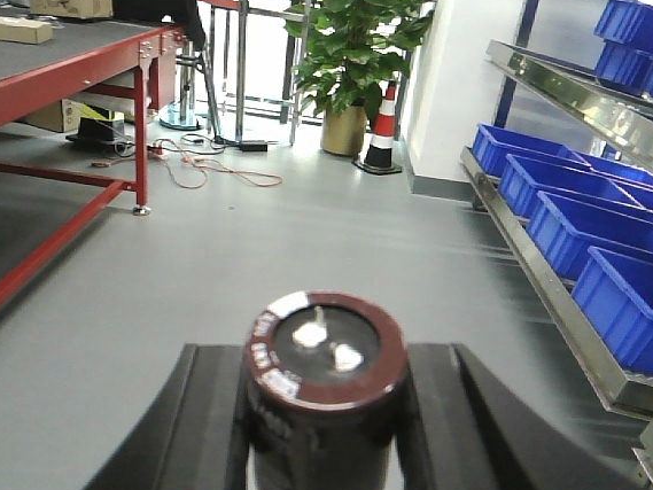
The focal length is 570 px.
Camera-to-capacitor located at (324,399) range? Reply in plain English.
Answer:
The photo places the capacitor located at (324,399) at a depth of 0.09m.
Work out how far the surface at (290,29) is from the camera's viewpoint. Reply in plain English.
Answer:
The distance between the lens and the surface at (290,29) is 3.26m.
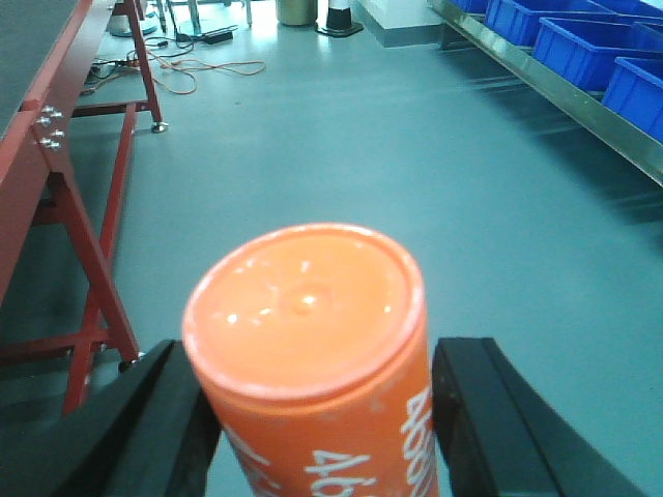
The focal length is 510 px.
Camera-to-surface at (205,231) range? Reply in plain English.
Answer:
The photo places the surface at (205,231) at a depth of 1.80m.
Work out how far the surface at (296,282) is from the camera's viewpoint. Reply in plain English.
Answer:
The distance between the lens and the surface at (296,282) is 0.10m.
